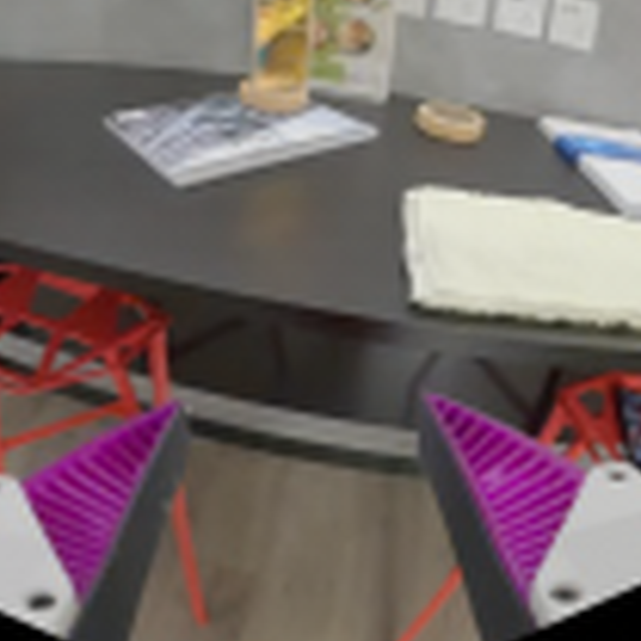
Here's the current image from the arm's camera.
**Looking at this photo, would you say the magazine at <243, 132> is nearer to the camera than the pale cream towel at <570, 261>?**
No

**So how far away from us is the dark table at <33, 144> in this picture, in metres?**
0.594 metres

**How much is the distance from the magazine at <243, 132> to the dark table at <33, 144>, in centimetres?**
27.7 centimetres

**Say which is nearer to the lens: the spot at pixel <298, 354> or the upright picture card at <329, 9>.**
The upright picture card at <329, 9>

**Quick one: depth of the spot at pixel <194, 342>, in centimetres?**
132.0 centimetres

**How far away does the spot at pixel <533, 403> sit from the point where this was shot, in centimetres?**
131.6 centimetres

